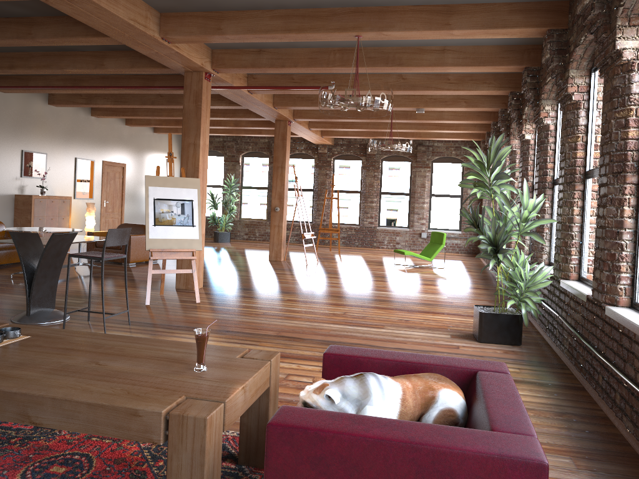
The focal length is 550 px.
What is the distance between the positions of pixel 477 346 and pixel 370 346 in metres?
1.06

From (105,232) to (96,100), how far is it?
280 centimetres

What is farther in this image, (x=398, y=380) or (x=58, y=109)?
(x=58, y=109)

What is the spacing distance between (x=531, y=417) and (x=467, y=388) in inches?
53.5

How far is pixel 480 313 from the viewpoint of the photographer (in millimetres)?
5487

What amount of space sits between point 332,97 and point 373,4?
41.9 inches

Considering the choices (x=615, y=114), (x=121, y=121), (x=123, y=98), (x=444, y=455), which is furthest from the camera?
(x=121, y=121)

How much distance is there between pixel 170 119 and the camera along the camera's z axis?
1422cm

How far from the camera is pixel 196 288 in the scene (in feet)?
22.7

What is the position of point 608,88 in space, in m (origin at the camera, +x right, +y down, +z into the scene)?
(2.13, -0.92, 4.07)

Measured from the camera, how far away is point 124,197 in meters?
14.6

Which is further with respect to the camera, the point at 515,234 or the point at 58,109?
the point at 58,109

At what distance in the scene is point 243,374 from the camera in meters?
2.41

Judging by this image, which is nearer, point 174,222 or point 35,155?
point 174,222

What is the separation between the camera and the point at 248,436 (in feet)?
8.79

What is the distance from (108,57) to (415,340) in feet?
19.5

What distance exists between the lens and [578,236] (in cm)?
525

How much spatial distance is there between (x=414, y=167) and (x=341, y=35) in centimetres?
1059

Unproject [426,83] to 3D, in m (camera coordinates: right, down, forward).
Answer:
(1.65, -2.02, 8.53)

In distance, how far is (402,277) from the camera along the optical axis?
10.3 metres

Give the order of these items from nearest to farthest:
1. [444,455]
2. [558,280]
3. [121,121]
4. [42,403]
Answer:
[444,455], [42,403], [558,280], [121,121]

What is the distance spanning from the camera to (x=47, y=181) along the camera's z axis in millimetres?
11730

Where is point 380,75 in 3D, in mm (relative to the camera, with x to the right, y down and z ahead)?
(965, -2180, 8678)
